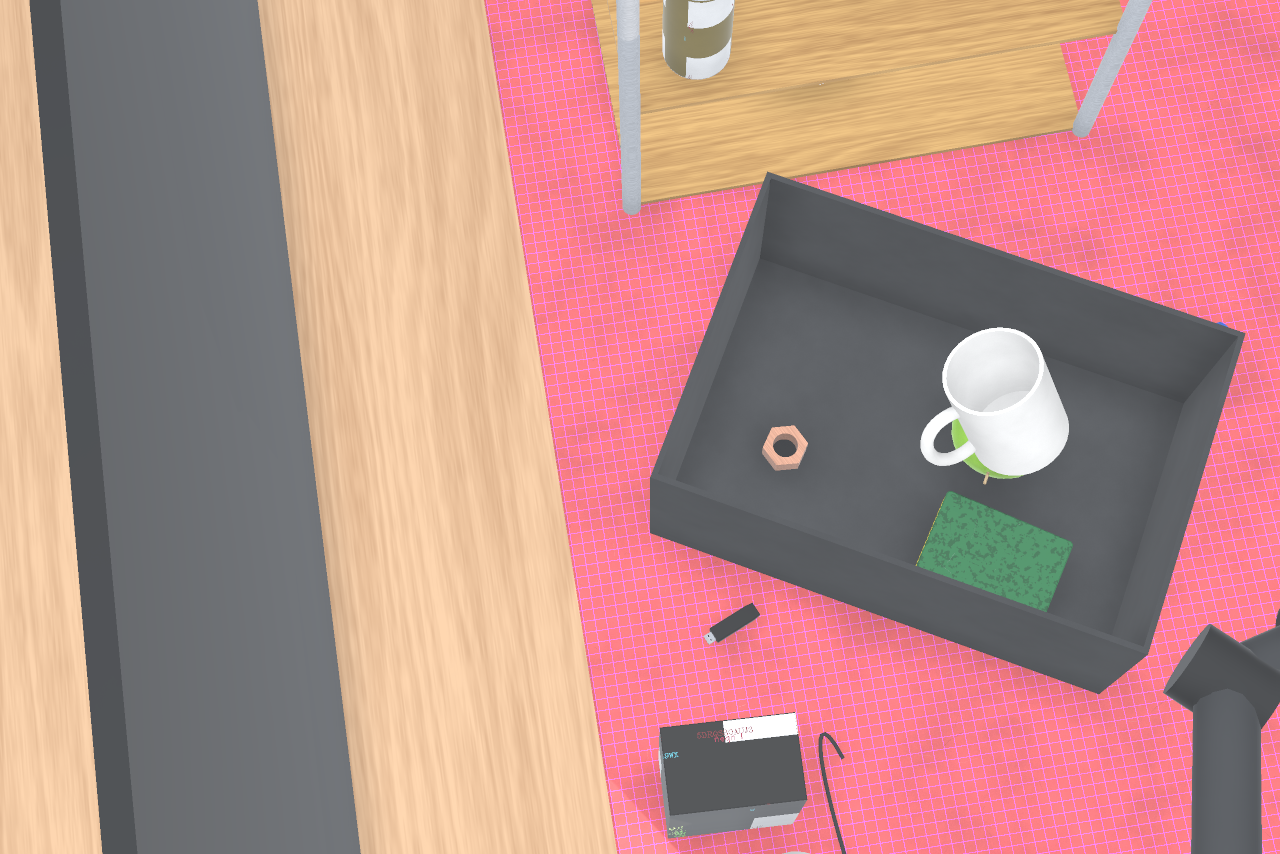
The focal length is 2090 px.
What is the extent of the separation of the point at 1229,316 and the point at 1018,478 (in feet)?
0.763

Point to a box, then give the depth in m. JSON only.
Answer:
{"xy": [731, 774], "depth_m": 1.481}

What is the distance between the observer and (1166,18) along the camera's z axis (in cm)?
183.0

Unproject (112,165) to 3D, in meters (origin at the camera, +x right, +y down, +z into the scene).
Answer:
(-0.367, -0.182, 1.454)

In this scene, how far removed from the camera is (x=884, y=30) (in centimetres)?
162.6

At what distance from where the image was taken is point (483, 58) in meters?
2.529

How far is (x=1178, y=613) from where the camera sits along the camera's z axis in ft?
5.500

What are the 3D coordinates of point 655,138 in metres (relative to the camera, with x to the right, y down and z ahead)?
(0.013, -0.248, 1.793)

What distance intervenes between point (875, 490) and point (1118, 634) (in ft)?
0.736

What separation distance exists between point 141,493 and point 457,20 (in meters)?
1.291

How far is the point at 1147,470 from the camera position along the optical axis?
1.708 m

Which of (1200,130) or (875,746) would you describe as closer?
(875,746)

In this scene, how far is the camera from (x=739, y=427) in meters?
1.720

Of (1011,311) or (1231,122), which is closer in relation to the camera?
(1011,311)

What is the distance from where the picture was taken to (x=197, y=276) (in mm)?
1753

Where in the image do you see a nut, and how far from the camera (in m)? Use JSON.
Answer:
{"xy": [787, 435], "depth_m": 1.706}

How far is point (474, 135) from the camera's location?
2.500 meters

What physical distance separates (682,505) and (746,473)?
14.4 centimetres
